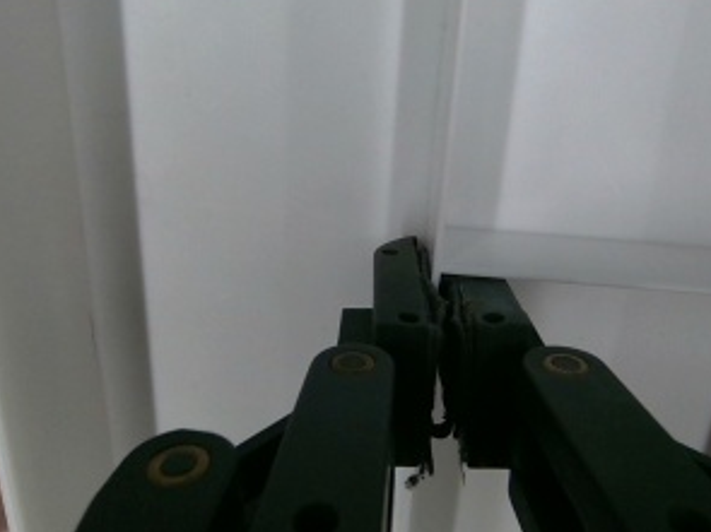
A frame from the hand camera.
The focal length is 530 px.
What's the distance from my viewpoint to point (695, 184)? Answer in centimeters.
I'd say 13.4 cm.
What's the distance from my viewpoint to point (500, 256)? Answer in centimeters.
I'd say 12.2 cm.
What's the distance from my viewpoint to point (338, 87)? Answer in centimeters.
I'd say 13.8 cm.
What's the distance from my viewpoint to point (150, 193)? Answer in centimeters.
I'd say 16.5 cm.
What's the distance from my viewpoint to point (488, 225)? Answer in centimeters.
I'd say 14.9 cm.
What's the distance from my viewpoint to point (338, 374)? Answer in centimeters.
I'd say 7.2 cm.
